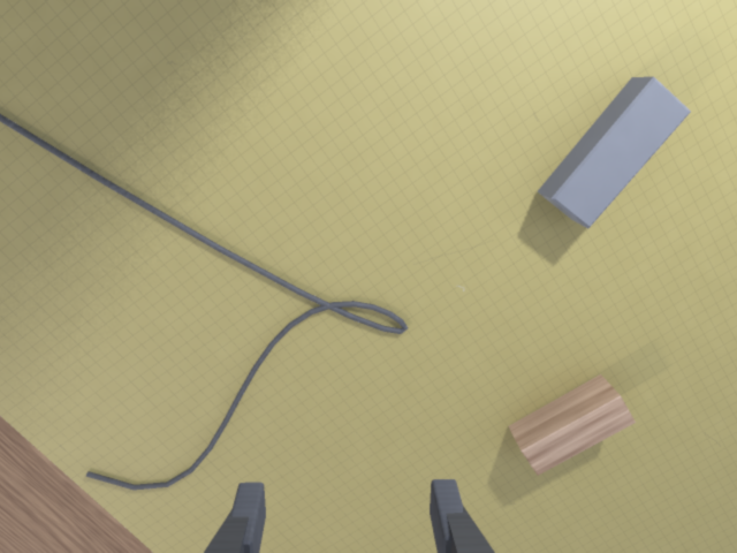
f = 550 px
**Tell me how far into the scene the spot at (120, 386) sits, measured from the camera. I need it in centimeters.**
About 36.5 centimeters

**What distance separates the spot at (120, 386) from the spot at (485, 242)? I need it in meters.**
About 0.260 meters

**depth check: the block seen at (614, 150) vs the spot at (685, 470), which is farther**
The spot at (685, 470)

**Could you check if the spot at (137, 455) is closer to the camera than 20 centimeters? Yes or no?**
No

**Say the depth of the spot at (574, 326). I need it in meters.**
About 0.370 meters

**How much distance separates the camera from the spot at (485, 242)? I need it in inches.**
About 13.7 inches

